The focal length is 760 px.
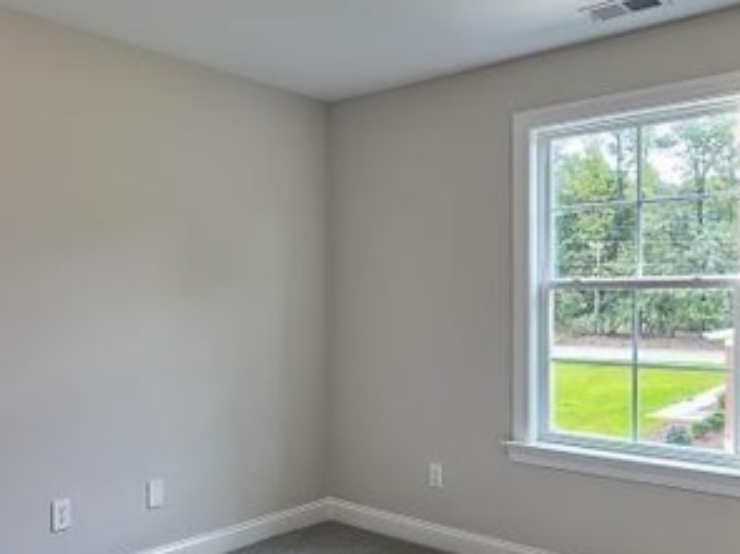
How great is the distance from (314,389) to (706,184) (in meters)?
2.25

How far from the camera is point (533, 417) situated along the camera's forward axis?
12.0 feet

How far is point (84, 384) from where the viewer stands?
10.3 ft

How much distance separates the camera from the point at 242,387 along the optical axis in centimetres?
389

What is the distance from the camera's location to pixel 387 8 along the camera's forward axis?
10.1ft

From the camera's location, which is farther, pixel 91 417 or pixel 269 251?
pixel 269 251

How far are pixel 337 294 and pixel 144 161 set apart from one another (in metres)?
1.43

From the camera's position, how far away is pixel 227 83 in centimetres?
385

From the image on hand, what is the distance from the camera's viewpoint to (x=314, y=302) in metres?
4.35

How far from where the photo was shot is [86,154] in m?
3.19

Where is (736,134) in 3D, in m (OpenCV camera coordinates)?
(1.43, -0.56, 3.16)

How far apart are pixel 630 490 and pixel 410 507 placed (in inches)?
46.8

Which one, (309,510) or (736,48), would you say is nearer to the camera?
(736,48)

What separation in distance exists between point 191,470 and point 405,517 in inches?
46.9

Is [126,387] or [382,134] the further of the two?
[382,134]

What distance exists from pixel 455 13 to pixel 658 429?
6.38 feet

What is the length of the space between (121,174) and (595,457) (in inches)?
96.3

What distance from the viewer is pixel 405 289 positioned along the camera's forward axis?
409 centimetres

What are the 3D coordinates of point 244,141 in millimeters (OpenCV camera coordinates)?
(-667, -706, 3941)

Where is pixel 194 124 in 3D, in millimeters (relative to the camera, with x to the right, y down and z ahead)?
(-871, -749, 3676)

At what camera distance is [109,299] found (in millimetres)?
3277
